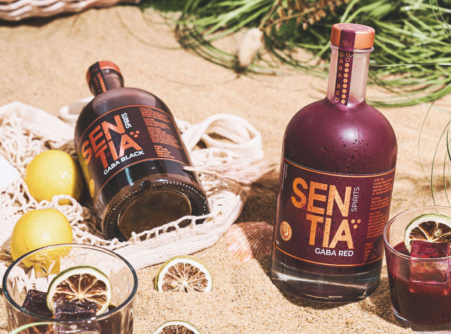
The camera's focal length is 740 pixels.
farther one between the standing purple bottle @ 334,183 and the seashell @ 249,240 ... the seashell
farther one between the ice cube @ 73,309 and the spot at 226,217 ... the spot at 226,217
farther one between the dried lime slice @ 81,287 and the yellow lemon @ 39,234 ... the yellow lemon
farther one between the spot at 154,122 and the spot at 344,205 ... the spot at 154,122
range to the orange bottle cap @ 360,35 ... 53.9 cm
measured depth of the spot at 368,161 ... 55.9 cm
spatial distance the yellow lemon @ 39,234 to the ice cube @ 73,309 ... 12.3 cm
